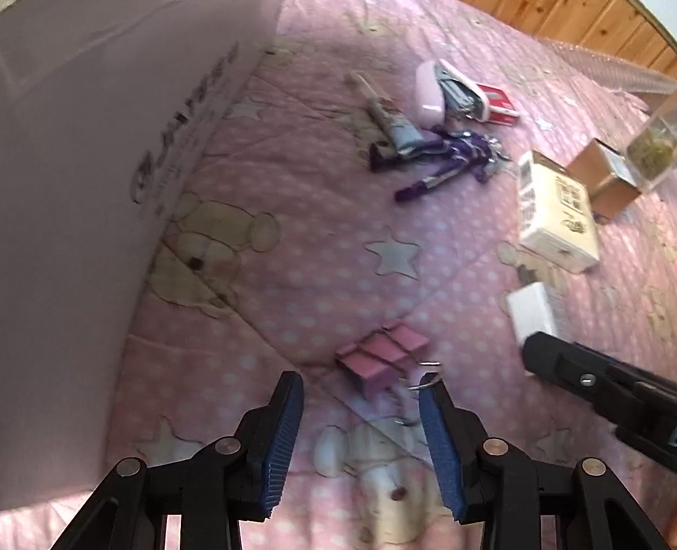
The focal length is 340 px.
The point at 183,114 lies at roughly 0.115 meters from the camera.
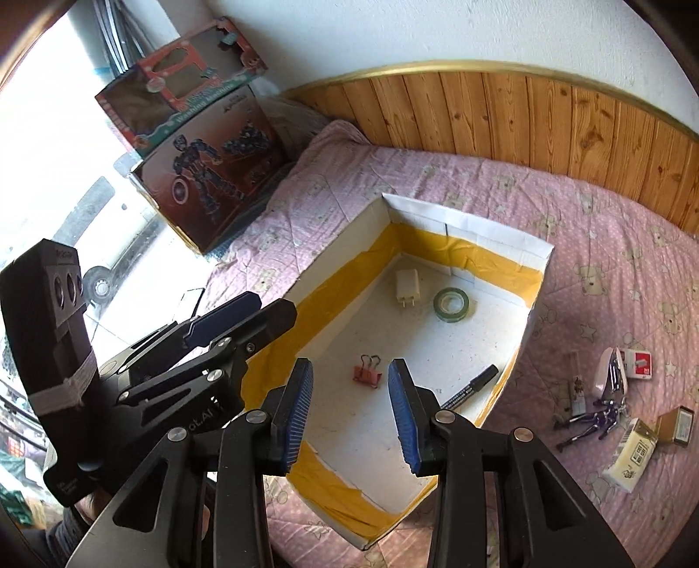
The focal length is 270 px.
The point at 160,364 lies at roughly 0.136 meters from the camera.
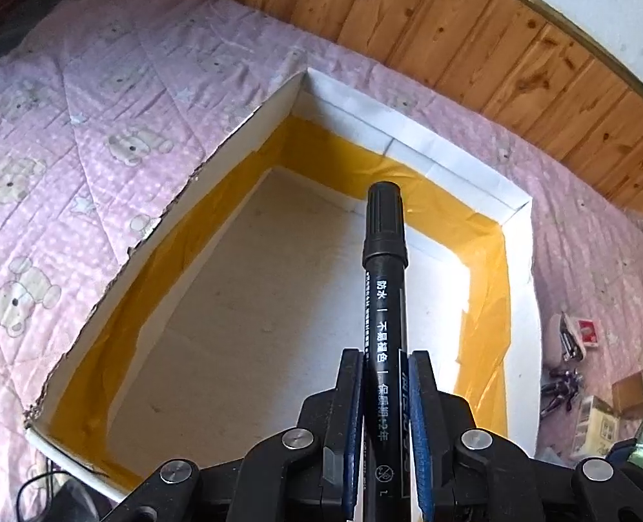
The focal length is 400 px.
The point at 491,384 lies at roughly 0.242 meters from the camera.
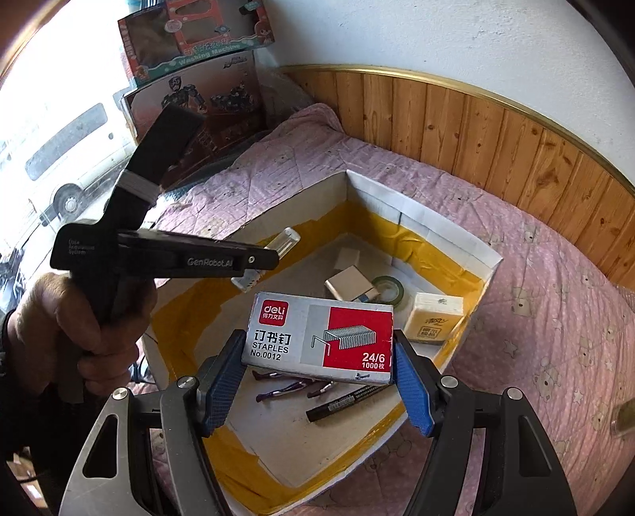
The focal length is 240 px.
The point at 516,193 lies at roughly 0.394 meters from the camera.
